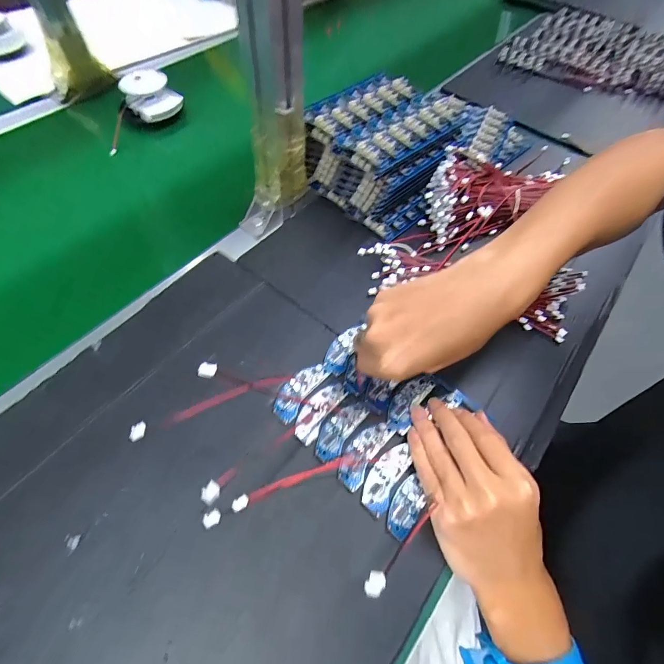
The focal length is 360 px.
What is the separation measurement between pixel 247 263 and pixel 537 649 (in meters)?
0.41

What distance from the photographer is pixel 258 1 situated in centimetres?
27.5

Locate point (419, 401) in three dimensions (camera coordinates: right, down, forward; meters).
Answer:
(0.079, 0.063, 0.330)

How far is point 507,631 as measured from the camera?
252mm

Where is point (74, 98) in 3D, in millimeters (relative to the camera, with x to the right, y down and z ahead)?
(-425, -384, 580)

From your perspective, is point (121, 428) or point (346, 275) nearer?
point (121, 428)

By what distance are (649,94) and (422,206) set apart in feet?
1.88

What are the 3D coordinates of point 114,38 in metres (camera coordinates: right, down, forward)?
(-0.598, -0.806, 0.973)

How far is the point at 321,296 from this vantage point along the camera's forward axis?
0.40 meters

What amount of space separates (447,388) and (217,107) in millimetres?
800

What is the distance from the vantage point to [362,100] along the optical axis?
1.435 ft

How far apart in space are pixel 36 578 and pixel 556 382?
0.47m

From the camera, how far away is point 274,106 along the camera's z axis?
344 millimetres

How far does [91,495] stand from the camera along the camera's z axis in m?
0.28

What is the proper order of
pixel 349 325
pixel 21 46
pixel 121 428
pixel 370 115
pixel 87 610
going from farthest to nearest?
pixel 21 46
pixel 370 115
pixel 349 325
pixel 121 428
pixel 87 610

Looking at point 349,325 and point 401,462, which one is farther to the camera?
point 349,325

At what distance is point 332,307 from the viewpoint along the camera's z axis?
1.289ft

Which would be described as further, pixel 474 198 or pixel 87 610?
pixel 474 198

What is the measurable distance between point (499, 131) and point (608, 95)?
299 millimetres

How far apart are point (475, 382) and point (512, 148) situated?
0.40m

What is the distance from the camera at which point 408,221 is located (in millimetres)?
464

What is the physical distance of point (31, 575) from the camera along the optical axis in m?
0.25

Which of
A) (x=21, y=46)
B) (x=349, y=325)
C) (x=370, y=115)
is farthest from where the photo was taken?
(x=21, y=46)
